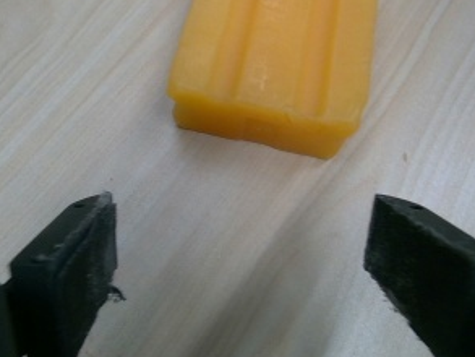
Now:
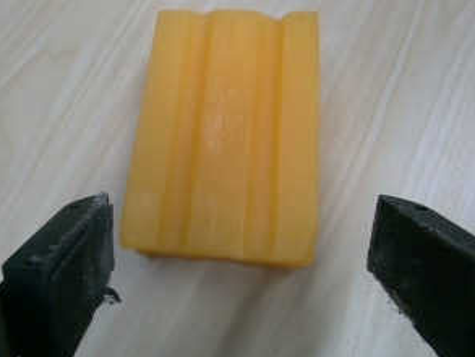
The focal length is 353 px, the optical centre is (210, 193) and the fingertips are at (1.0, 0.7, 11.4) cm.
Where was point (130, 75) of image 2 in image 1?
out of view
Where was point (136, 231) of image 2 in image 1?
[187, 76]
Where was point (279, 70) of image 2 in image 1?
out of view
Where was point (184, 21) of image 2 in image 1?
out of view
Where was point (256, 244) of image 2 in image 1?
[306, 105]
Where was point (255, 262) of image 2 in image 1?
[300, 126]
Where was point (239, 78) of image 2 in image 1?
out of view
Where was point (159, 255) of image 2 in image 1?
[195, 127]
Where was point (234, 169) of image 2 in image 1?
[290, 35]
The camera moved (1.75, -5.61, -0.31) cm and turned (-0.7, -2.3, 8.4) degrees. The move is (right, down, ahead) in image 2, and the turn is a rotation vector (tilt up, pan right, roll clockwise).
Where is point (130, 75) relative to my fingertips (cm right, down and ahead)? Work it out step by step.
In image 1: out of view, so can't triangulate
Depth ~ 18.5 cm
Right of the camera = (x - centre x) * depth / focal length = (130 - 210) * 18.5 / 353 = -4.2 cm
Down from the camera = (y - centre y) * depth / focal length = (75 - 193) * 18.5 / 353 = -6.2 cm
Offset = (right, down, depth) - fingertips = (-4.2, -6.2, 18.5) - (1.0, 0.7, 11.4) = (-5.2, -6.9, 7.1) cm
Between the fingers? no
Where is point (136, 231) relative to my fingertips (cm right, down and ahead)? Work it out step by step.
In image 1: (187, 76)
Lens distortion: small
Without the rotation = (187, 76) rotated by (0.7, 2.3, -8.4) degrees = (184, 75)
Parallax in y = 75 - 231 = -156 px
Pixels from centre = 75 - 193 = -118 px
Depth = (focal length * move down - pixels from centre * move ahead) / parallax = (353 * (-5.61) - (-118) * (-0.31)) / (-156) = (-1980.33 - 36.58) / (-156) = -2016.91 / (-156) = 12.9 cm
Right of the camera = (x - centre x) * depth / focal length = (136 - 210) * 12.9 / 353 = -2.7 cm
Down from the camera = (y - centre y) * depth / focal length = (231 - 193) * 12.9 / 353 = 1.4 cm
Offset = (right, down, depth) - fingertips = (-2.7, 1.4, 12.9) - (1.0, 0.7, 11.4) = (-3.7, 0.7, 1.5) cm
Between the fingers? maybe
